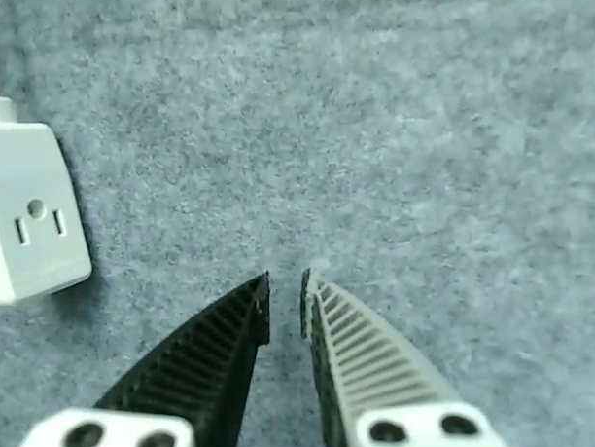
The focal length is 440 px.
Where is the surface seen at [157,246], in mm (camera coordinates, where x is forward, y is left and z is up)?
(134, 43, -7)

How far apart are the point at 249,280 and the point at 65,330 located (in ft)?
0.235

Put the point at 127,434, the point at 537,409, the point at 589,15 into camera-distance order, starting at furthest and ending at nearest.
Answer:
the point at 537,409 > the point at 589,15 > the point at 127,434

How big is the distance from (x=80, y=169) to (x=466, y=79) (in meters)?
0.112

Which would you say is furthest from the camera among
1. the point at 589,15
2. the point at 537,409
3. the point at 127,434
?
the point at 537,409

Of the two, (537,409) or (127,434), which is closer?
(127,434)

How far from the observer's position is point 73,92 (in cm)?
12.9

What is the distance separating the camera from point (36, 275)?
0.118 metres

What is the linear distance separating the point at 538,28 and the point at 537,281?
6.1 centimetres

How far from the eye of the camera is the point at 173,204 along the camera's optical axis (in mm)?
130

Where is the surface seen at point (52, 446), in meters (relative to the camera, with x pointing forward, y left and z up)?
(0.068, 0.038, -0.035)

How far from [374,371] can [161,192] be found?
0.080 meters

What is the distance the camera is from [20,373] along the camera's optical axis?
0.511 feet

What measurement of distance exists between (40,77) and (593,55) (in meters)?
0.147

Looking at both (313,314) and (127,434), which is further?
(313,314)

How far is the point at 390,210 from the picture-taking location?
4.60 inches

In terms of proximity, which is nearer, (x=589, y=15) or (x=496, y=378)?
(x=589, y=15)

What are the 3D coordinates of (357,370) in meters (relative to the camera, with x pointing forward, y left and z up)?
(0.088, -0.012, -0.030)

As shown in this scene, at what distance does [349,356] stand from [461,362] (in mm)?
46

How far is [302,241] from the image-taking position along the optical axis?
12.4 cm

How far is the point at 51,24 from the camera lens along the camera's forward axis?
0.126 metres

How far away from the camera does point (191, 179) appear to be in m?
0.127

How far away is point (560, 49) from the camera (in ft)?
0.333
